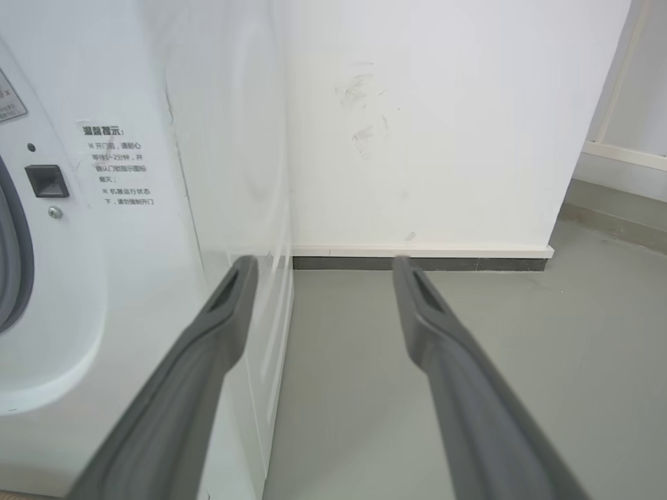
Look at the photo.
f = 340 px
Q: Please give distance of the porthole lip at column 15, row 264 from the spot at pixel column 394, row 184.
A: Around 71.5 centimeters, point to point.
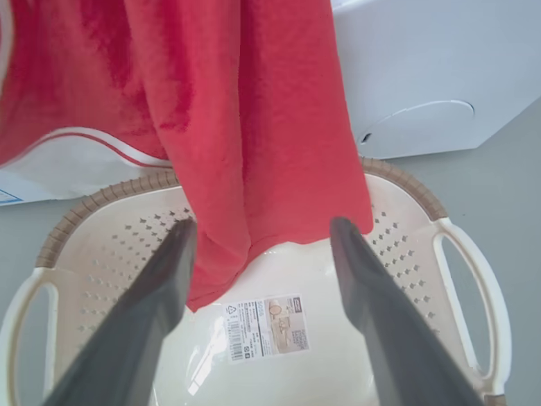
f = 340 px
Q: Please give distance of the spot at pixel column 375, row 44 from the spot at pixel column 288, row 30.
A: Around 7.8 centimeters, point to point.
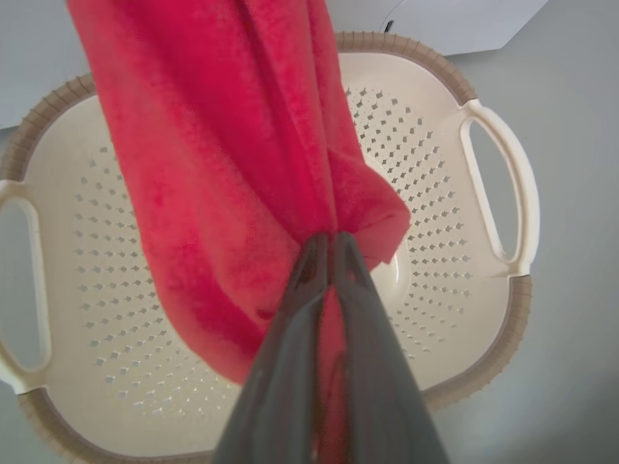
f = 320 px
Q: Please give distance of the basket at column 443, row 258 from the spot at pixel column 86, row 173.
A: Around 27.6 centimeters, point to point.
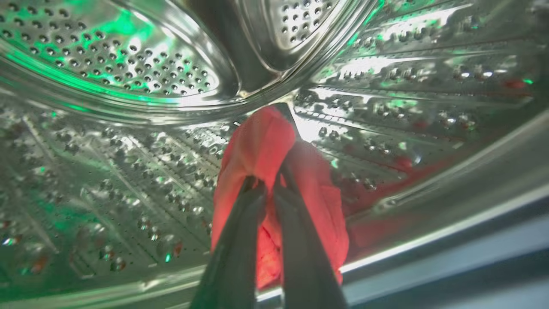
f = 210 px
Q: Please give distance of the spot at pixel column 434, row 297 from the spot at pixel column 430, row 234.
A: Around 3.4 centimeters, point to point.
